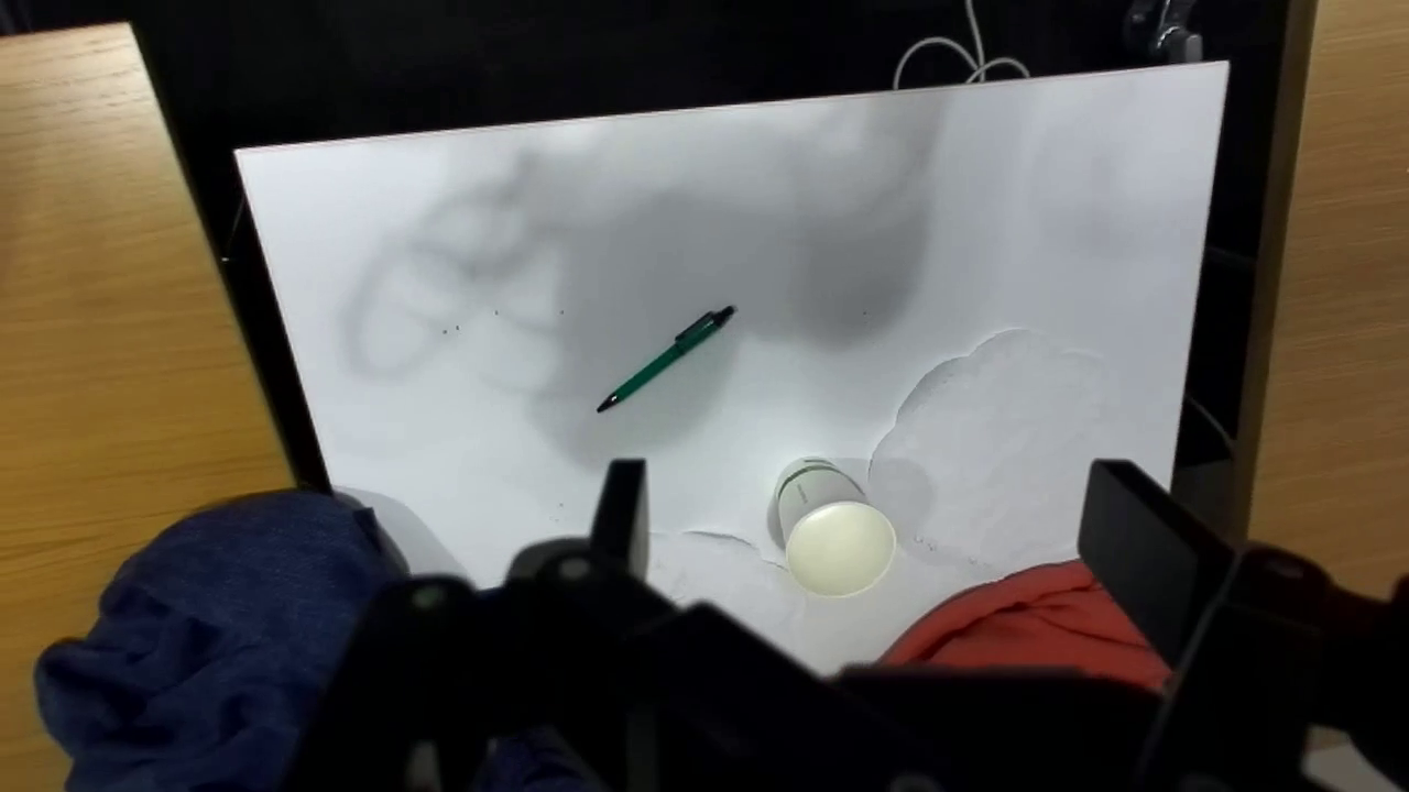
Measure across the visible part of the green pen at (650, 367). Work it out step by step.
True size ≈ 14.2 cm
Opposite edges: (597, 408), (732, 306)
Apparent size = √((732 - 597)² + (408 - 306)²) = 169 px
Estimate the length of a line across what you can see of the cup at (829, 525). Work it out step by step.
True size ≈ 8.0 cm
Opposite edges: (787, 561), (866, 495)
Apparent size = √((866 - 787)² + (561 - 495)²) = 103 px
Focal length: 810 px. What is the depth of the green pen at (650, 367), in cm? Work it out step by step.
Depth = focal length · true size / apparent size = 810 · 14.2 / 169 = 68.1 cm
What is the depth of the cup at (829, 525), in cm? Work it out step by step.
Depth = focal length · true size / apparent size = 810 · 8.0 / 103 = 62.9 cm
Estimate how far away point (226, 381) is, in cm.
63.9
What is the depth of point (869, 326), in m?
0.689
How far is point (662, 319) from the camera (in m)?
0.658
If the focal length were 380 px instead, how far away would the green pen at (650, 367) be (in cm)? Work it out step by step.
Depth = focal length · true size / apparent size = 380 · 14.2 / 169 = 31.9 cm
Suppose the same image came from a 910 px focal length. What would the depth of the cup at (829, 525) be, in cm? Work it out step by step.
Depth = focal length · true size / apparent size = 910 · 8.0 / 103 = 70.7 cm
